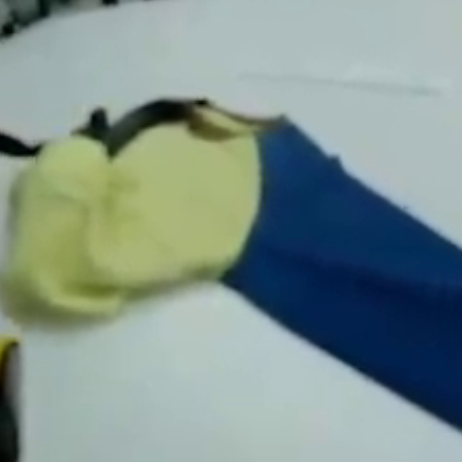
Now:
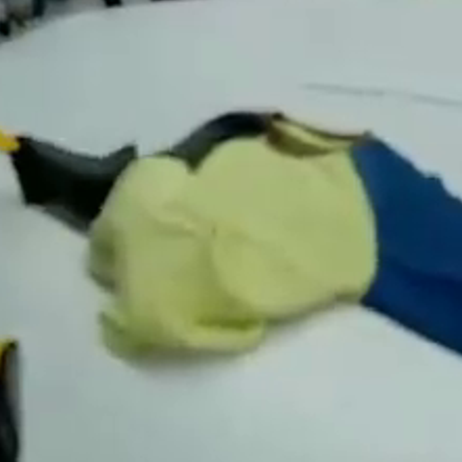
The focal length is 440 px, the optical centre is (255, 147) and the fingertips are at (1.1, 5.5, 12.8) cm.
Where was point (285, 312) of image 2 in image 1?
[146, 282]
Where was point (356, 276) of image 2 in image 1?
[219, 252]
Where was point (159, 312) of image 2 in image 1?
[36, 275]
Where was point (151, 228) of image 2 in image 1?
[46, 202]
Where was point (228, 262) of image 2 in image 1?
[102, 233]
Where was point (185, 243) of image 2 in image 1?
[71, 215]
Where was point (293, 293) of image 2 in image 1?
[157, 265]
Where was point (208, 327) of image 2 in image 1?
[77, 292]
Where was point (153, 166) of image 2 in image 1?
[68, 145]
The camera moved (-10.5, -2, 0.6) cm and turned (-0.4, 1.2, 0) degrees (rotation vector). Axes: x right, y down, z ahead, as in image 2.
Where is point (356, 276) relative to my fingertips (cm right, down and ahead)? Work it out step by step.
Match in image 1: (219, 252)
Lens distortion: small
With the camera's turn undone = (219, 252) rotated by (0.4, -1.2, 0) degrees = (210, 249)
Parallax in x = 210 - 356 = -146 px
Pixels from centre = 210 - 255 = -45 px
Depth = (focal length * move right - pixels from centre * move ahead) / parallax = (440 * (-10.5) - (-45) * 0.6) / (-146) = (-4620 - (-27)) / (-146) = -4593 / (-146) = 31.5 cm
Right of the camera ~ 7.6 cm
Down from the camera ~ 9.7 cm
From the fingertips = (right, down, depth) - fingertips = (7.6, 9.7, 31.5) - (1.1, 5.5, 12.8) = (6.5, 4.2, 18.7) cm
If I closed now, would that point be between the fingertips? no
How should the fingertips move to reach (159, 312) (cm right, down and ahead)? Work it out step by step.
Match in image 1: (36, 275)
Lens distortion: too large to triangulate
Depth ~ 27.5 cm
Right of the camera ~ -6.4 cm
Down from the camera ~ 11.0 cm
From the fingertips = (right, down, depth) - fingertips = (-6.4, 11.0, 27.5) - (1.1, 5.5, 12.8) = (-7.5, 5.5, 14.7) cm
If I closed now, would that point be between the fingertips? no
